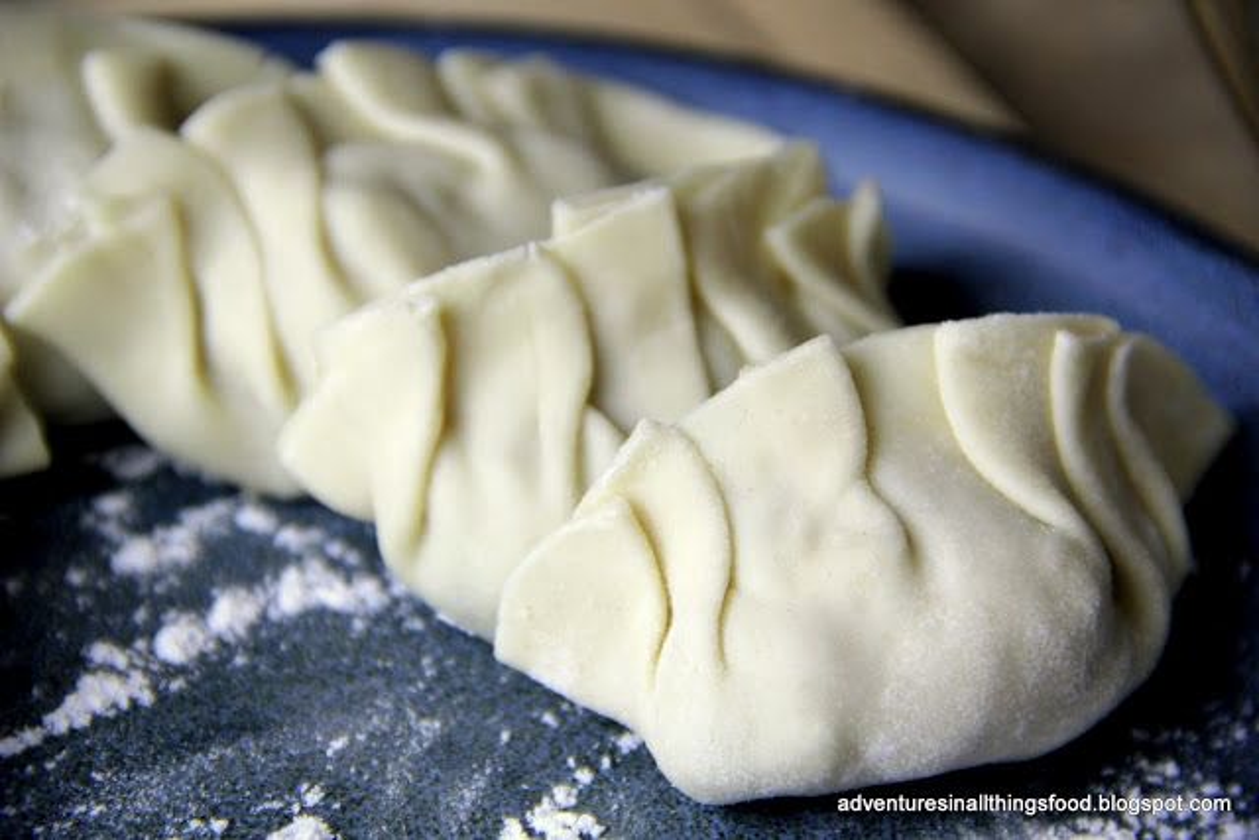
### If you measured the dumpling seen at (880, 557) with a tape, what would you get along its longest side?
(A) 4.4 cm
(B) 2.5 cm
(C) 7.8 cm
C

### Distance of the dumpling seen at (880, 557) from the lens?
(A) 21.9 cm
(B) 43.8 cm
A

